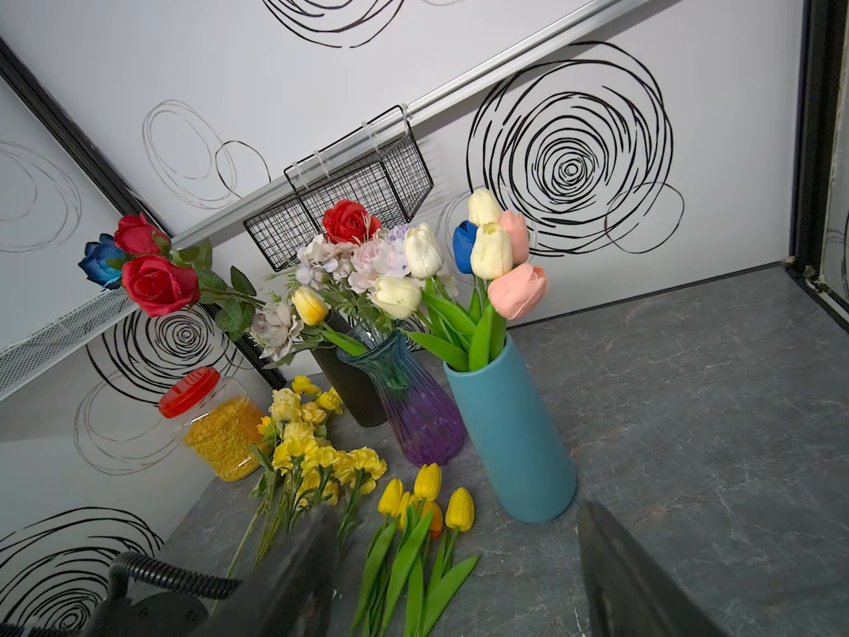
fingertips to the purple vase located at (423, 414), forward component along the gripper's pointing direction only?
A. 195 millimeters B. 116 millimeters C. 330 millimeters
C.
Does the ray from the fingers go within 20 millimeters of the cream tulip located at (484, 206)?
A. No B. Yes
A.
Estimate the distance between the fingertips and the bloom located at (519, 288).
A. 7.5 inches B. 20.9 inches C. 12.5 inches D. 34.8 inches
A.
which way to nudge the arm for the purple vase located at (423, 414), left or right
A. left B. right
A.
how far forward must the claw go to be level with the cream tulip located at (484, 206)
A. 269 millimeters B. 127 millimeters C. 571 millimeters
A.
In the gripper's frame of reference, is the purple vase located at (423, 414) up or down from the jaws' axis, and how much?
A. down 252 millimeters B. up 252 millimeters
A.
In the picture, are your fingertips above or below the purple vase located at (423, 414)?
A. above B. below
B.
